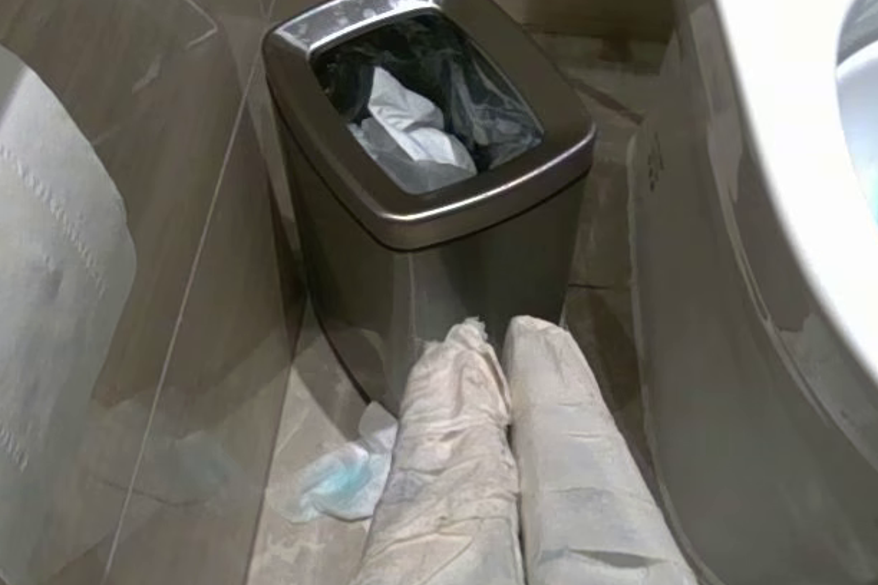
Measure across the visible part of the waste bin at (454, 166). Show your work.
Actual span ≈ 23.0 cm
Edge pixels: (300, 232), (584, 112)
Span in pixels = √((584 − 300)² + (232 − 112)²) = 308 px
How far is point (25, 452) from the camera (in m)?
0.222
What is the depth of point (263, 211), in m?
0.760
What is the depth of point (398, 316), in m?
0.694
